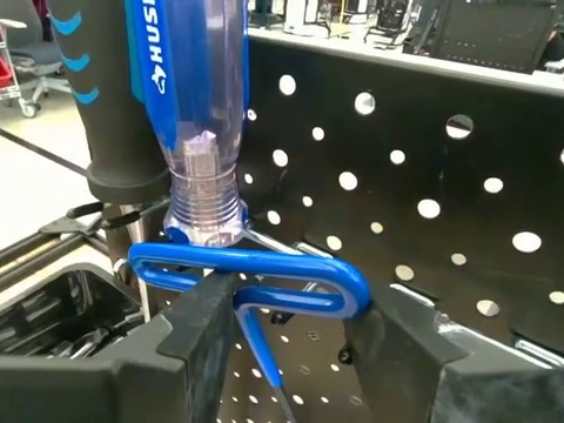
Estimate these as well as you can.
Compared with the right side of the image, does the left side show less or more of the peg board at (510, 188)?
A) more
B) less
B
From which side should air be blown at the peg board at (510, 188) to move it away from the photo's middle, left or right?
A) left
B) right
A
